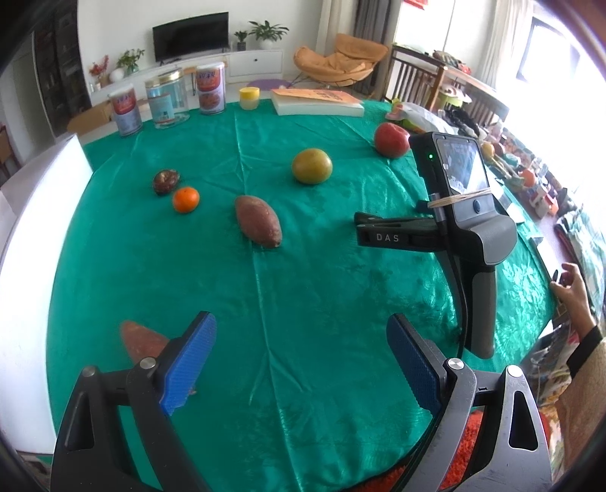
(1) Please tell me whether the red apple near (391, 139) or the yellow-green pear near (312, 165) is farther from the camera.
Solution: the red apple
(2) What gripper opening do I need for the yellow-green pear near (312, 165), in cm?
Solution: ~5.4 centimeters
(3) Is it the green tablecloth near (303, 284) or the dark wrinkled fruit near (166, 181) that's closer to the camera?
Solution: the green tablecloth
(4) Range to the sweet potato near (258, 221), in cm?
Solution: ~22.6 centimeters
